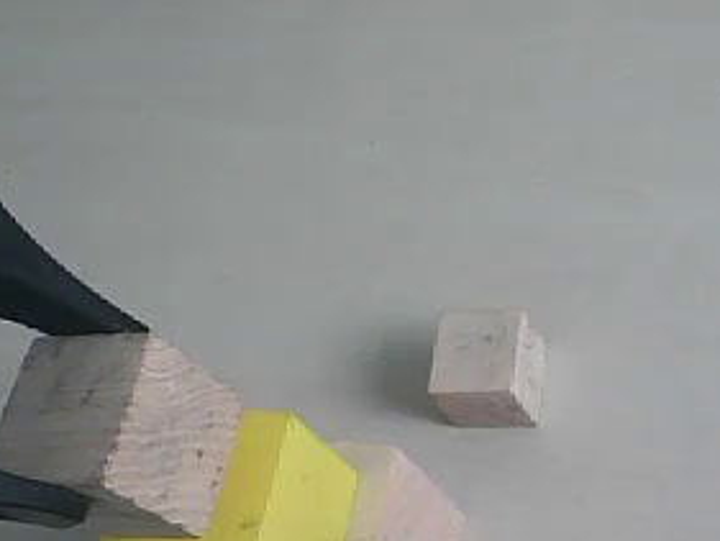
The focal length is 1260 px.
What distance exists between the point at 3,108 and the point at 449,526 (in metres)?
0.452

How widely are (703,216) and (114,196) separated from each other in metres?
0.347

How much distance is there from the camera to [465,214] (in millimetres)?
636

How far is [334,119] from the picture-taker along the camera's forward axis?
0.710 metres

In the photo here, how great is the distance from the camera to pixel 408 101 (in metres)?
0.693

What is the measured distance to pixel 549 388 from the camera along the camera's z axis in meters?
0.562

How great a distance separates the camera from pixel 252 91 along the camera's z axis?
75.0cm

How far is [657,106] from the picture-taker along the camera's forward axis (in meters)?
0.619

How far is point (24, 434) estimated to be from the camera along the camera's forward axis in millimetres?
396

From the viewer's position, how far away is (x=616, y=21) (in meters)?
0.660

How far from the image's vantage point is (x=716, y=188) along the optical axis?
0.580 m

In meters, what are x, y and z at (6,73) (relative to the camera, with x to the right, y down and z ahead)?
(-0.224, -0.126, 0.851)

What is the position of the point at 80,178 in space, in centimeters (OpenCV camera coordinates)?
(-16.2, -5.3, 77.0)

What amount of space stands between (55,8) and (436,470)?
460 mm

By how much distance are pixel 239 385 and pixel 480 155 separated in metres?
0.169

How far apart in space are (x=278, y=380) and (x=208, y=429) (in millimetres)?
220

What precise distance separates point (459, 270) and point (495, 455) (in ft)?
0.340

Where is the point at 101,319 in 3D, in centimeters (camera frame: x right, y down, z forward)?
(-7.9, 1.5, 40.0)
